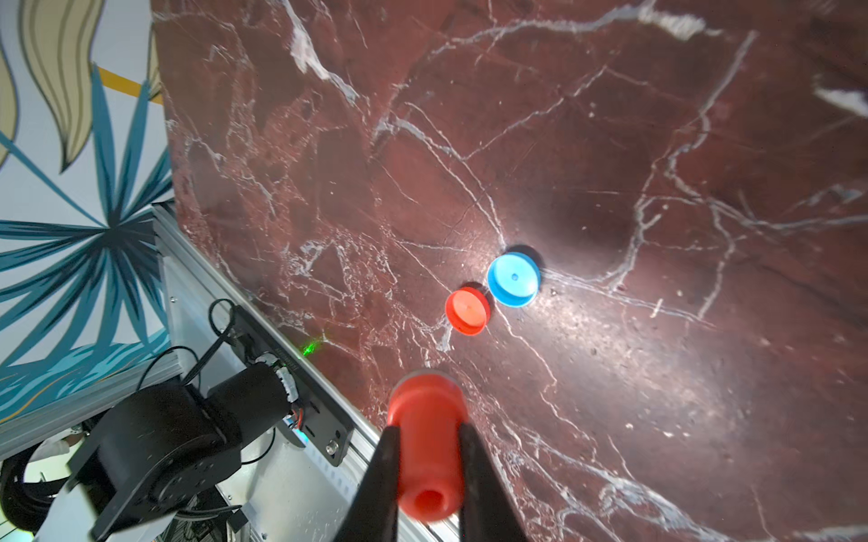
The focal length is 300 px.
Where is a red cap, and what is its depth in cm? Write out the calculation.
Position in the image: (468, 311)
Opposite edges: (454, 291), (482, 329)
Size in the image = sqrt((482 - 454)^2 + (329 - 291)^2) = 47 px
Physical size ≈ 2.7 cm
Depth = focal length * physical size / size in the image = 300 * 2.7 / 47 = 17.2 cm
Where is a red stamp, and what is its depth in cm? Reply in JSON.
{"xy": [425, 446], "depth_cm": 7.8}
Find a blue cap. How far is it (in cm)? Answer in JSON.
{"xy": [513, 278], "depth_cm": 16.2}
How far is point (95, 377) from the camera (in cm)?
49.1
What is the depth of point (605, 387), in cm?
15.3
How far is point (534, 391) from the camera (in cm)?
17.7
